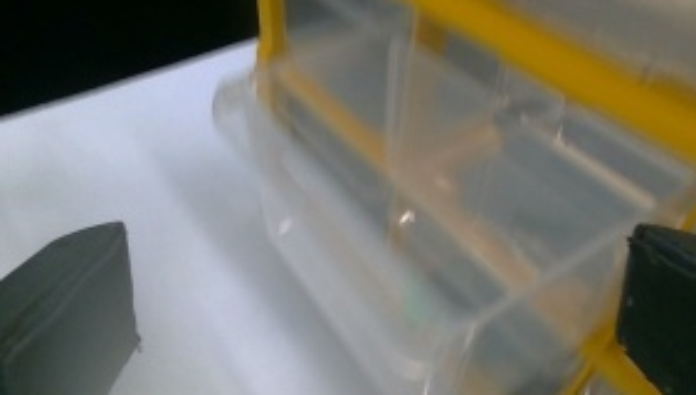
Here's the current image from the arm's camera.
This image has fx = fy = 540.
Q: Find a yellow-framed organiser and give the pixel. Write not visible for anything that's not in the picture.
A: (593, 72)
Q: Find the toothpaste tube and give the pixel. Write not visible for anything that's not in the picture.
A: not visible
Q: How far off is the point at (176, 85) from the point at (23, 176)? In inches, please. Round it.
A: 7 in.
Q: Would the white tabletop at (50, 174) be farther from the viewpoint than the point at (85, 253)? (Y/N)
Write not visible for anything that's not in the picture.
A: Y.
